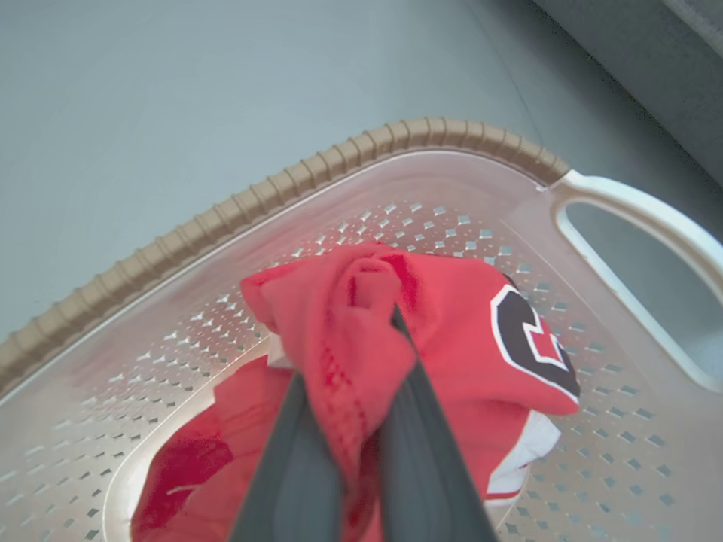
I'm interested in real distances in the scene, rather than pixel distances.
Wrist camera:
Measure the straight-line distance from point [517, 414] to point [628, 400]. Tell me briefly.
distance from point [517, 414] to point [628, 400] is roughly 94 mm
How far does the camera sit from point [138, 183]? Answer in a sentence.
The estimated depth of point [138, 183] from the camera is 299 mm.
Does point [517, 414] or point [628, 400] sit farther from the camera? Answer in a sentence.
Depth comparison of point [517, 414] and point [628, 400]: the farther is point [628, 400].
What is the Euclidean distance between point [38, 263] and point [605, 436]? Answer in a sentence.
A straight line from point [38, 263] to point [605, 436] would be 392 mm long.
